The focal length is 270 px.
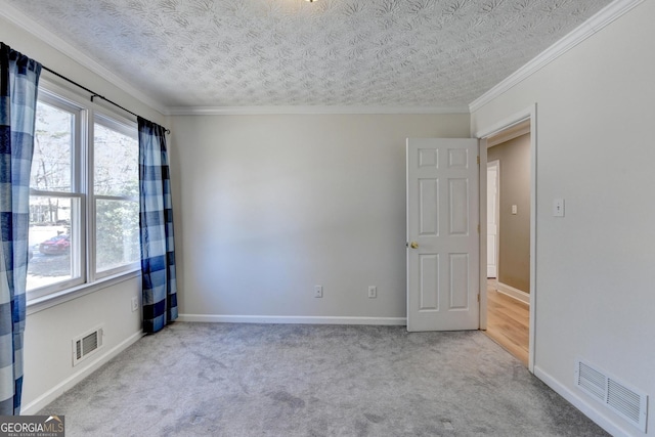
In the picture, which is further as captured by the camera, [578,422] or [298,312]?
[298,312]

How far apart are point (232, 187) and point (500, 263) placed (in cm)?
408

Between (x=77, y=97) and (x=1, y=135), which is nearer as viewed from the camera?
(x=1, y=135)

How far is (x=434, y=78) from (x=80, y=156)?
2888 mm

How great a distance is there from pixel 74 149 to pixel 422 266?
3114mm

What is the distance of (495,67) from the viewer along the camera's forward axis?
212 centimetres

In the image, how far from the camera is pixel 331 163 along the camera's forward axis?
117 inches

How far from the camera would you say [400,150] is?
2.96 meters

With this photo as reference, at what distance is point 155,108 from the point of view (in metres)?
2.83

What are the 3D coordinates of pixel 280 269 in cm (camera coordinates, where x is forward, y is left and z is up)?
(302, 52, -57)

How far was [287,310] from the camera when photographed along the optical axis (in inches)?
119

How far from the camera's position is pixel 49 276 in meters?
1.83

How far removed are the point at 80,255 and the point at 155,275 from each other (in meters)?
0.72

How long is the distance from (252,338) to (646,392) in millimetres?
2705

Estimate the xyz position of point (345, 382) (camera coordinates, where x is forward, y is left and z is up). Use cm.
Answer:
(196, -13, -120)

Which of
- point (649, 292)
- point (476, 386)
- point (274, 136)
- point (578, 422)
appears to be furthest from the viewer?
point (274, 136)

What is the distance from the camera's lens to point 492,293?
4141mm

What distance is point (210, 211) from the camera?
3021 millimetres

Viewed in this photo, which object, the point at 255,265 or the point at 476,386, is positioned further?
the point at 255,265

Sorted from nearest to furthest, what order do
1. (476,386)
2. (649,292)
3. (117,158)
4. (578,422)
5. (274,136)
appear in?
(649,292), (578,422), (476,386), (117,158), (274,136)

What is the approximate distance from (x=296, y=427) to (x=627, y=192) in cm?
223

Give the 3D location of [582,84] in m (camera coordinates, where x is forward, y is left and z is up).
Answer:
(1.67, -1.59, 0.83)

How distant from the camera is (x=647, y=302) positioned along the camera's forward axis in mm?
1352
